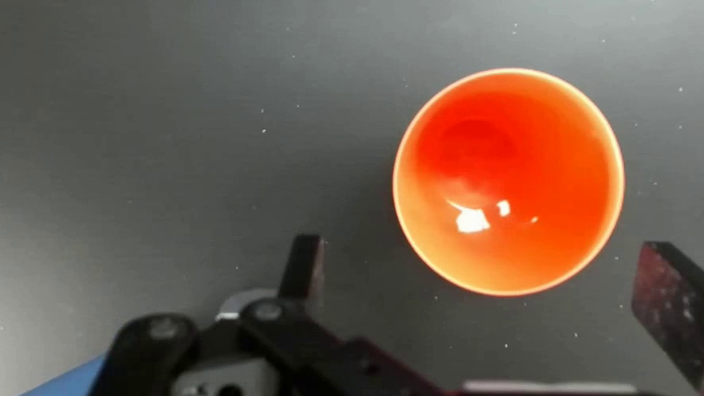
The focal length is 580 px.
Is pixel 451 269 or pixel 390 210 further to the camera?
pixel 390 210

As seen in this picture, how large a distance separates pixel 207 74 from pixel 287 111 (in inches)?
2.32

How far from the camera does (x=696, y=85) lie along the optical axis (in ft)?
1.159

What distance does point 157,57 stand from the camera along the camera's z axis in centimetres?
39.4

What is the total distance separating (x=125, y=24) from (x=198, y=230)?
0.146 meters

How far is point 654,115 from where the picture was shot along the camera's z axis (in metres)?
0.358

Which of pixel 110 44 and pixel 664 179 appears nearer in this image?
pixel 664 179

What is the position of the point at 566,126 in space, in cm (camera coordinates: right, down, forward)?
(9.3, -3.1, 25.2)

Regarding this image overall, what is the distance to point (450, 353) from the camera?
1.292ft

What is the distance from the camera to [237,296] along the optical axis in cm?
40.8

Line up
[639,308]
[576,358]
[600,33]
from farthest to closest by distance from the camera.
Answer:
[576,358], [600,33], [639,308]

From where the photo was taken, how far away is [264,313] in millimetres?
115

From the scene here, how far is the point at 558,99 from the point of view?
0.232 metres

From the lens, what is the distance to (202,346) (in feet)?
0.370

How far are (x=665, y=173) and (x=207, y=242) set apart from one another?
30.3 cm

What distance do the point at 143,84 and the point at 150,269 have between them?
0.128m

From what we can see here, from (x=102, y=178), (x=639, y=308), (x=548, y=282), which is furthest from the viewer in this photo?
(x=102, y=178)

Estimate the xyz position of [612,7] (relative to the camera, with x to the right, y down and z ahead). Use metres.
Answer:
(0.160, -0.117, 0.354)

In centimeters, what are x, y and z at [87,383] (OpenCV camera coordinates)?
(-15.2, 10.7, 34.2)

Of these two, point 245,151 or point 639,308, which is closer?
point 639,308

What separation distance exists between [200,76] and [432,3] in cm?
15.9

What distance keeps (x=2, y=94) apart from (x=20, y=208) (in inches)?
3.14

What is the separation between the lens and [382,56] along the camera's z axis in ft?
1.230
